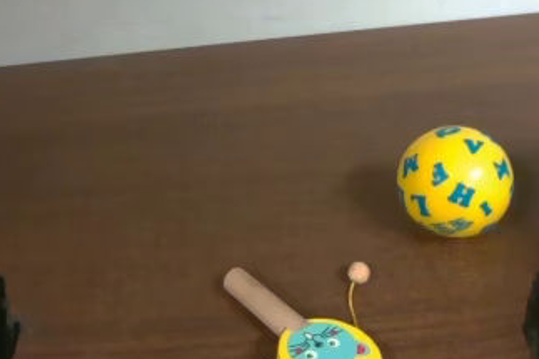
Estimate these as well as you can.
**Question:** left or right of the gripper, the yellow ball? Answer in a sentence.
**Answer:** It's right for the yellow ball.

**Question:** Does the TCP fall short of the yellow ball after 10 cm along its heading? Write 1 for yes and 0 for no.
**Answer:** 1

